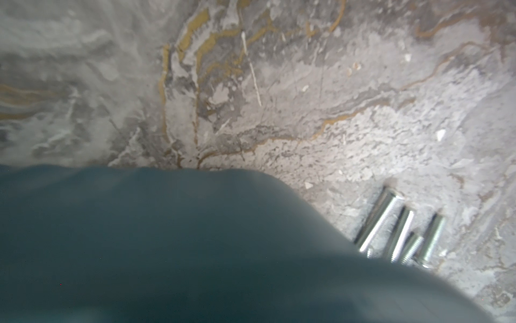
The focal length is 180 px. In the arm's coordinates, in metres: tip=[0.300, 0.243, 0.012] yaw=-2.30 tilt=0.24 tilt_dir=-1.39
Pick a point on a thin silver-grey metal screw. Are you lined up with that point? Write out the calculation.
Thin silver-grey metal screw: pixel (400, 232)
Spot straight below the gripper: (248, 256)
Error right in the picture: about 0.096 m
Error up in the picture: about 0.004 m
Picture right, in the arm's axes = (cos(yaw), sin(yaw)) = (cos(-2.30), sin(-2.30)) = (-0.666, -0.746)
Picture up, in the arm's axes = (-sin(yaw), cos(yaw)) = (0.746, -0.666)
Move = error right * picture right + error up * picture up = 0.096 * (-0.666, -0.746) + 0.004 * (0.746, -0.666) = (-0.061, -0.074) m
Target = tip + move = (0.300, 0.243) + (-0.061, -0.074) = (0.239, 0.169) m
Length of the move = sqrt((-0.061)^2 + (-0.074)^2) = 0.096 m
Lined up (within 0.02 m)? 0.096 >= 0.02, so no
